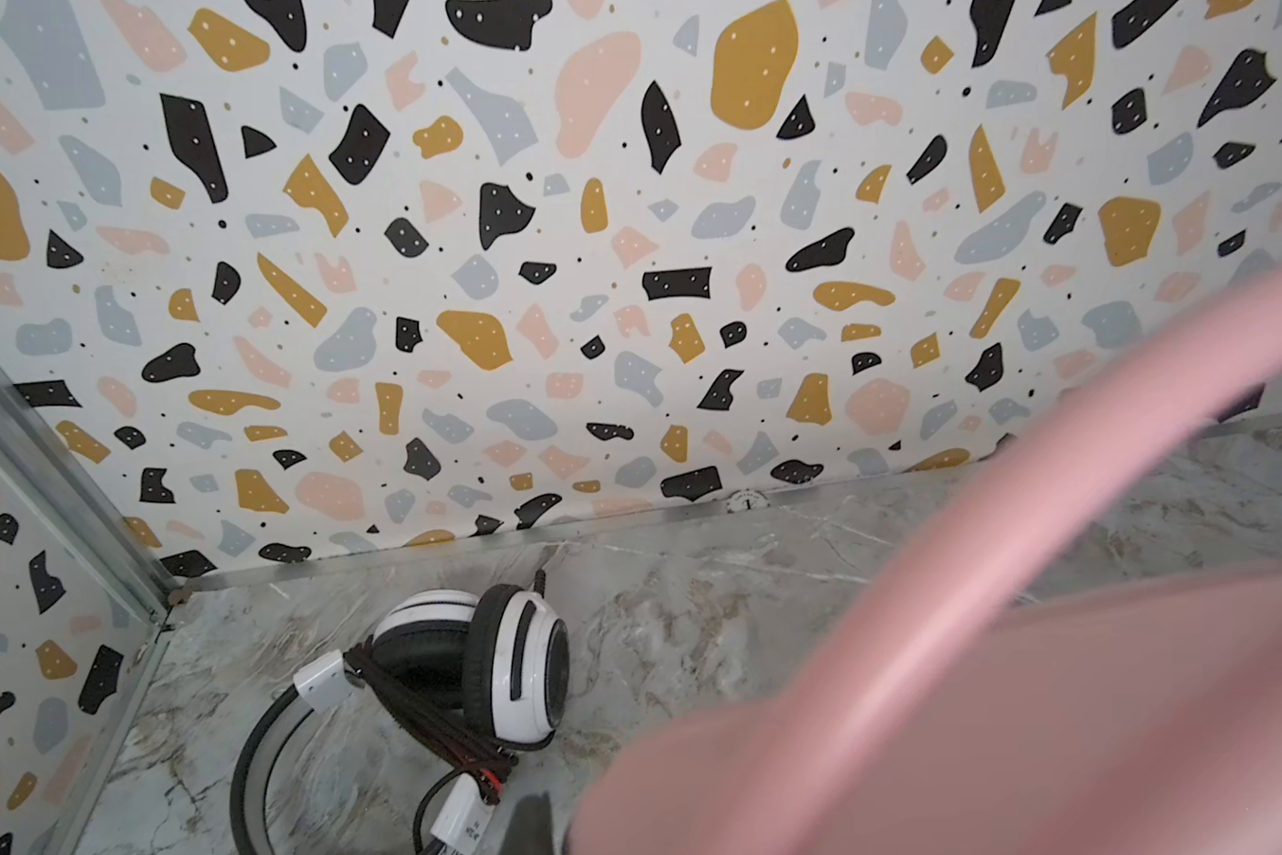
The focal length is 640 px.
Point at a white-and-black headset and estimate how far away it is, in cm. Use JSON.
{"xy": [466, 663], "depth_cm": 39.7}
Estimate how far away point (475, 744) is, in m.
0.39
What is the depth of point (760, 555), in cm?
54.0
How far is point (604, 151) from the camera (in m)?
0.42
